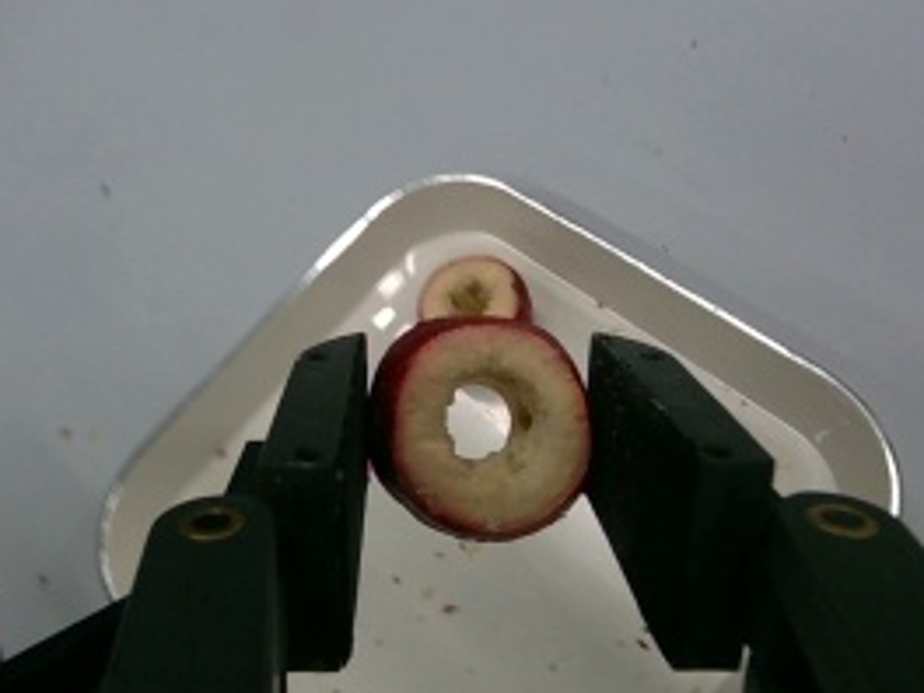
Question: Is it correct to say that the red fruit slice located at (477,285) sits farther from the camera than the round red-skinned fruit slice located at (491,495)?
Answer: Yes

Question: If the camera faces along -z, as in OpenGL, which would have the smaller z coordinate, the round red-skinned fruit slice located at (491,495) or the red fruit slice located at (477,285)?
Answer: The red fruit slice

